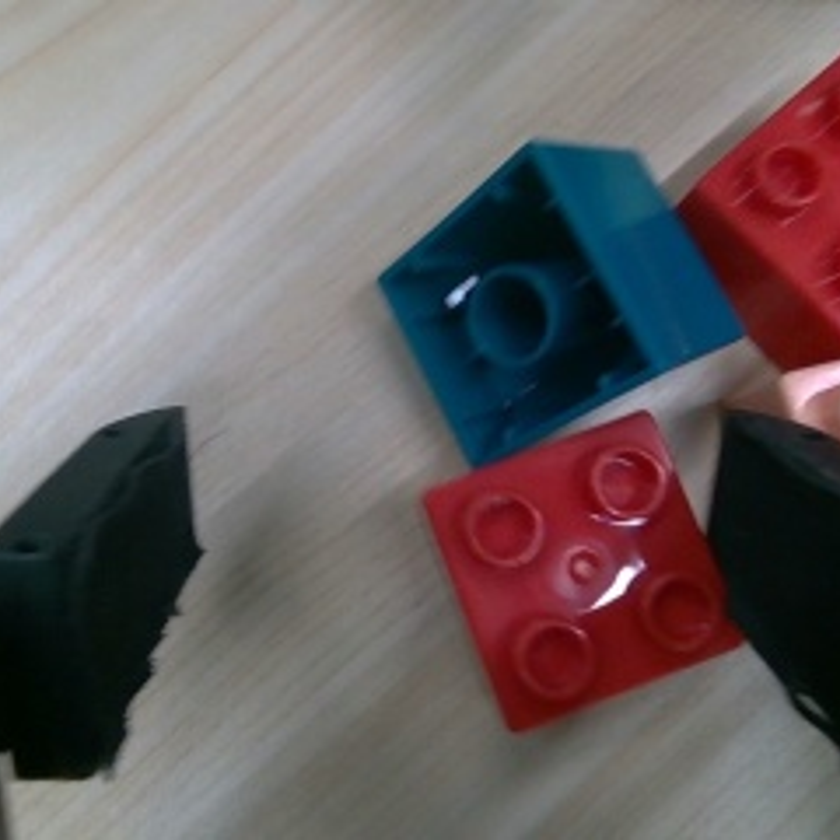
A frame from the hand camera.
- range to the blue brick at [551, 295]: 10 cm.
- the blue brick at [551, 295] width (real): 4 cm.
